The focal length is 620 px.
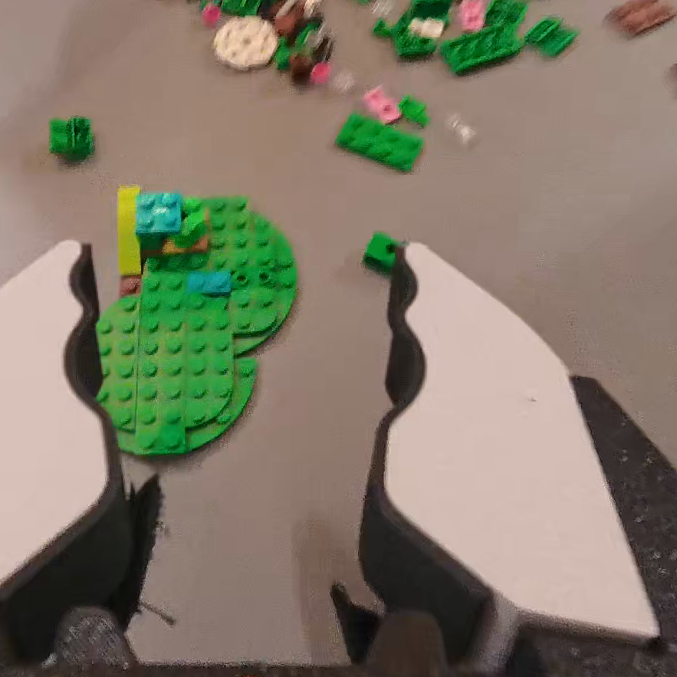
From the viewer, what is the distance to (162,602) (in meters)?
0.18

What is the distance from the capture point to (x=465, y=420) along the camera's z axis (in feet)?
0.29

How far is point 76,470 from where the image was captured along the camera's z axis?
0.237ft

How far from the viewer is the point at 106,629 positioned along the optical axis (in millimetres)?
58

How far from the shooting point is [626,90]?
27.6cm

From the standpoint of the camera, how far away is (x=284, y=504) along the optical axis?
7.84 inches
